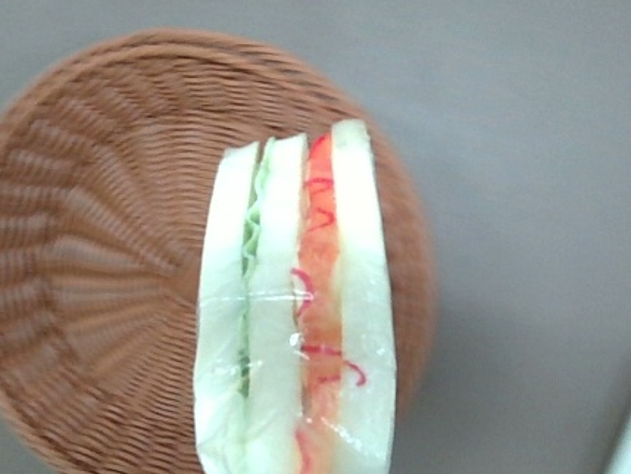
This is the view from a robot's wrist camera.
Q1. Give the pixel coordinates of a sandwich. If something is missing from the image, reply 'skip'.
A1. 297,356

